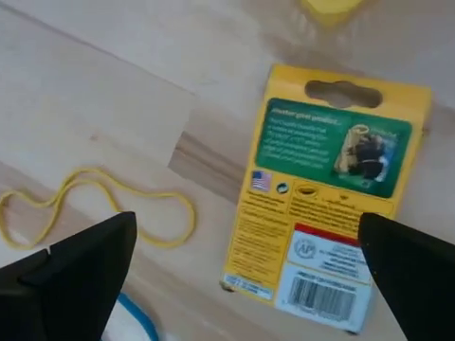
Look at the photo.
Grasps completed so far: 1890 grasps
Question: Looking at the picture, what's the actual width of the flat yellow card packet at [327, 189]?
Answer: 0.069 meters

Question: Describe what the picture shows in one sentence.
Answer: A yellow packet with a green panel and a barcode lies on a pale wooden surface near a loose yellow string, with dark gripper fingers at both sides.

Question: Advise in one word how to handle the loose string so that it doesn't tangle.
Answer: Gently

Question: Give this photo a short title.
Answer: Yellow packet and string on wood

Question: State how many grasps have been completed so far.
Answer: 1890 grasps

